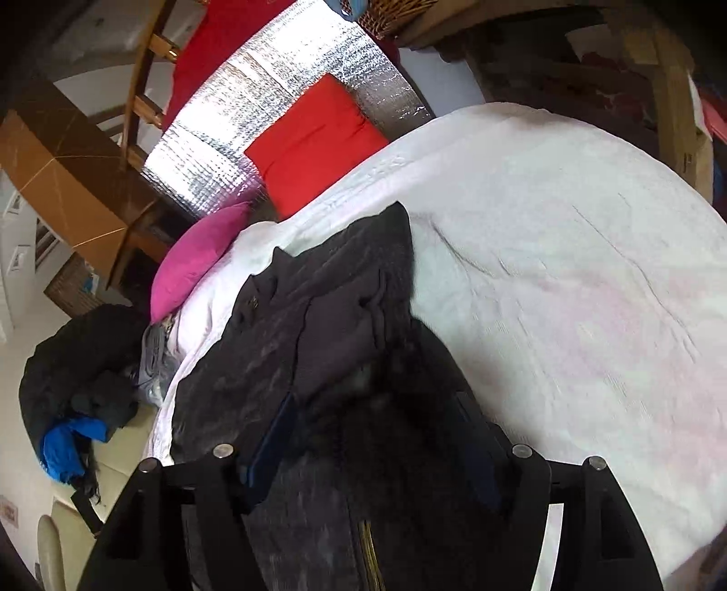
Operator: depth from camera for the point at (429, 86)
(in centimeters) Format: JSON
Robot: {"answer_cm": 67.3}
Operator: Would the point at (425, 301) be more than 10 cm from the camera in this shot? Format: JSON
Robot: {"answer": true}
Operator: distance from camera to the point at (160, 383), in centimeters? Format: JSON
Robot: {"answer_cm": 69.3}
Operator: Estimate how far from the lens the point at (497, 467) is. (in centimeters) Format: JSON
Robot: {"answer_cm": 6.6}
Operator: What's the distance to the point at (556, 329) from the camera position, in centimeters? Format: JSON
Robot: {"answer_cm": 15.0}
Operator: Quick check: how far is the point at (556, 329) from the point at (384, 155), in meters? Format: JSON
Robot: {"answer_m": 0.547}
